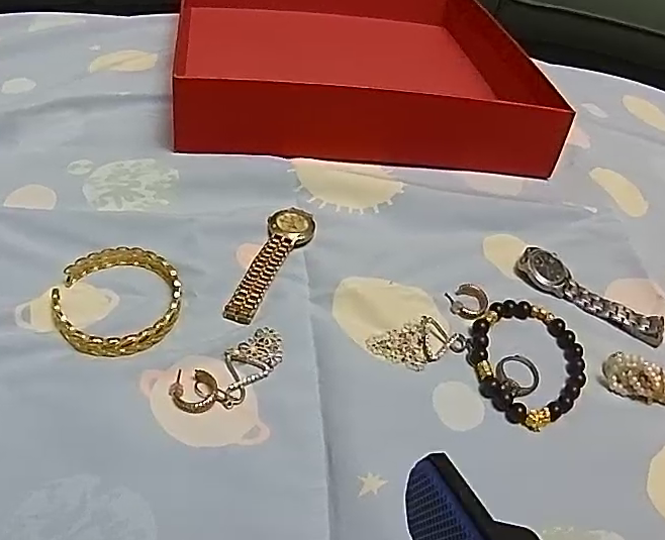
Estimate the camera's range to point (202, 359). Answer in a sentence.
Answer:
Looking through the camera, point (202, 359) is about 0.249 metres away.
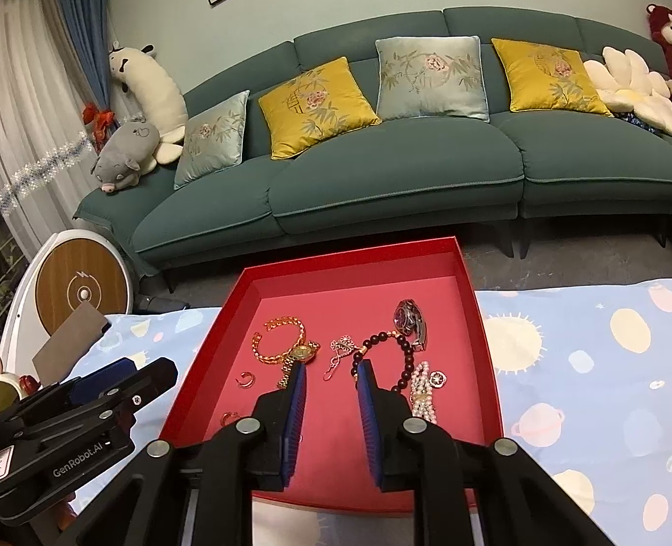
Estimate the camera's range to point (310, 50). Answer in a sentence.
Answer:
Looking through the camera, point (310, 50) is about 1.121 metres away.
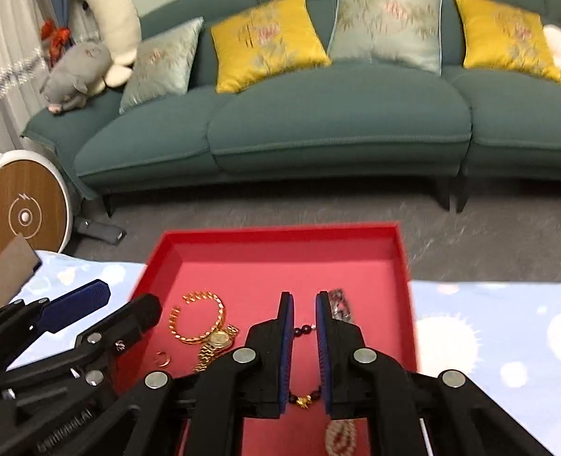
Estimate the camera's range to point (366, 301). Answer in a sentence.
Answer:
Looking through the camera, point (366, 301) is about 0.243 metres away.
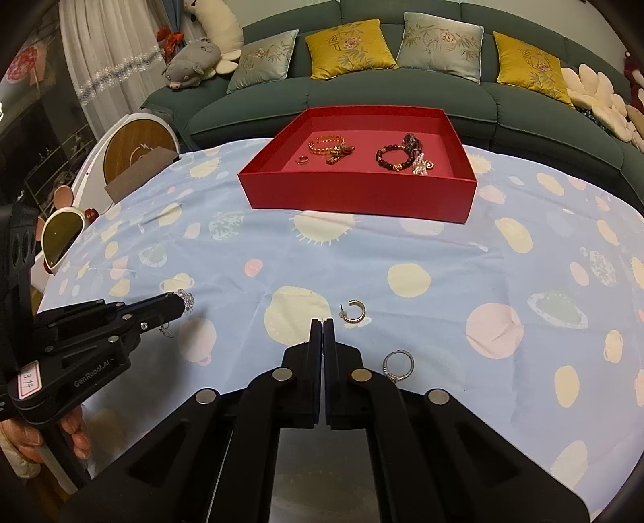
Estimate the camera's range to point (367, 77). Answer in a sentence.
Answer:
Looking through the camera, point (367, 77) is about 0.791 metres away.
